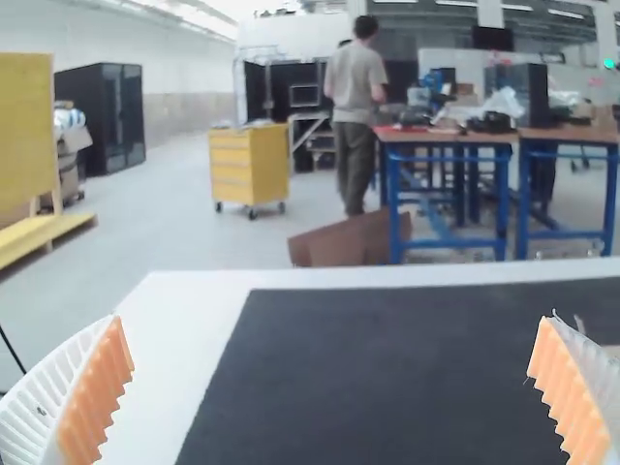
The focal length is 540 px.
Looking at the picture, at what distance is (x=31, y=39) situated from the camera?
544.1 cm

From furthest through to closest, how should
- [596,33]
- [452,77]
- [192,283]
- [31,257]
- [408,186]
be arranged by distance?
[596,33]
[408,186]
[452,77]
[31,257]
[192,283]

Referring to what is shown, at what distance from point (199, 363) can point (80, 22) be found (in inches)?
295.04

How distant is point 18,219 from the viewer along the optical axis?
15.816 feet

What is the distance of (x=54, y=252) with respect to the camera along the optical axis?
4045 millimetres

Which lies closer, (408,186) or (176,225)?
(176,225)

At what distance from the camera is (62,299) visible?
298.8 cm

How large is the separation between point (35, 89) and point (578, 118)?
192.66 inches

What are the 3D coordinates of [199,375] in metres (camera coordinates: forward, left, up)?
(0.704, 0.188, -0.185)

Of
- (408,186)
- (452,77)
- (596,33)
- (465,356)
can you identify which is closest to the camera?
(465,356)

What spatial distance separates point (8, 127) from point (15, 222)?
3.922 ft

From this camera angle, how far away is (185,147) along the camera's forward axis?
8.561 m

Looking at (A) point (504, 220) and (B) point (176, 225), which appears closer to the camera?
(A) point (504, 220)

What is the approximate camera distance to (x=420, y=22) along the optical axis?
7778 millimetres

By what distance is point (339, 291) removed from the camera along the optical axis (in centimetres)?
99.1

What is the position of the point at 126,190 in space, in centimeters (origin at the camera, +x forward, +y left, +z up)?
(669.6, 279.4, 69.8)

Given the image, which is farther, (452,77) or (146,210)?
(146,210)

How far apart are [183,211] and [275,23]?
4.309m

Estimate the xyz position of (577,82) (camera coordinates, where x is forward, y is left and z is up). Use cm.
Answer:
(750.9, -396.3, 259.5)

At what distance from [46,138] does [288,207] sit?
2.722 meters

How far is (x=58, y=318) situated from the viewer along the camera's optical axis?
8.868 feet

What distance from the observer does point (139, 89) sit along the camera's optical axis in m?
7.591

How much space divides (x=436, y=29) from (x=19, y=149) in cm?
633.9
